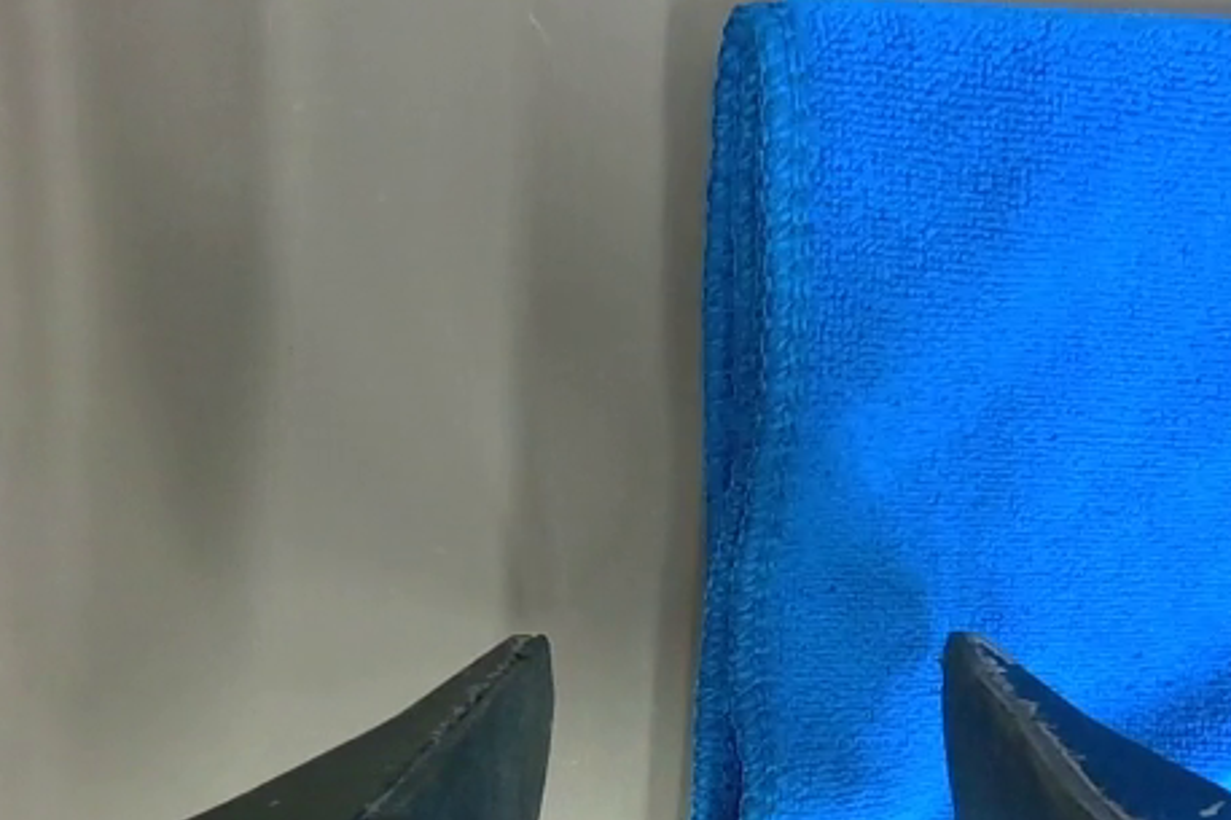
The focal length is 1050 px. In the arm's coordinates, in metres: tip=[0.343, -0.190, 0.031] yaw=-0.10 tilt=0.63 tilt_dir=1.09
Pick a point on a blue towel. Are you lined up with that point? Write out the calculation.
Blue towel: pixel (1143, 350)
Spot straight below the gripper: (743, 661)
Offset right in the picture ≈ 0.056 m
Offset up in the picture ≈ 0.042 m
Picture right, in the arm's axes = (cos(yaw), sin(yaw)) = (cos(-0.10), sin(-0.10)) = (0.995, -0.100)
Picture up, in the arm's axes = (-sin(yaw), cos(yaw)) = (0.100, 0.995)
Move = offset right * picture right + offset up * picture up = 0.056 * (0.995, -0.100) + 0.042 * (0.100, 0.995) = (0.060, 0.036) m
Target = tip + move = (0.343, -0.190) + (0.060, 0.036) = (0.403, -0.154) m
Distance to move = sqrt(0.060^2 + 0.036^2) = 0.070 m
Lined up (within 0.02 m)? 0.070 >= 0.02, so no
